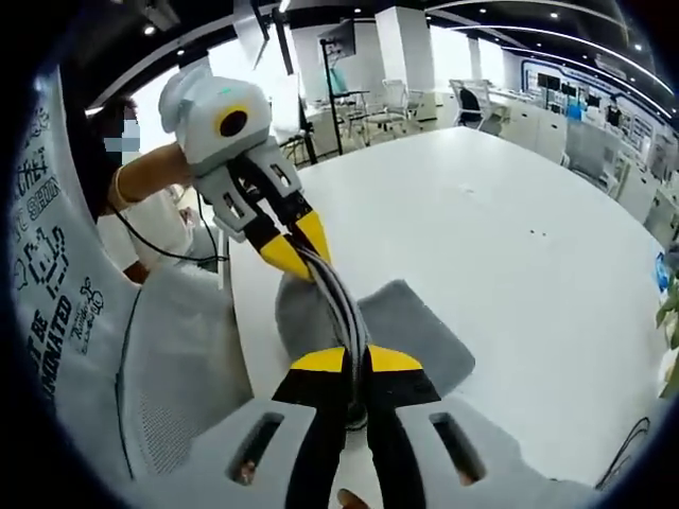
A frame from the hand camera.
- pixel x=245, y=70 distance to camera: 82.3 centimeters
- pixel x=262, y=288 depth value: 39.5 centimeters
- pixel x=265, y=135 depth estimate: 17.4 centimeters
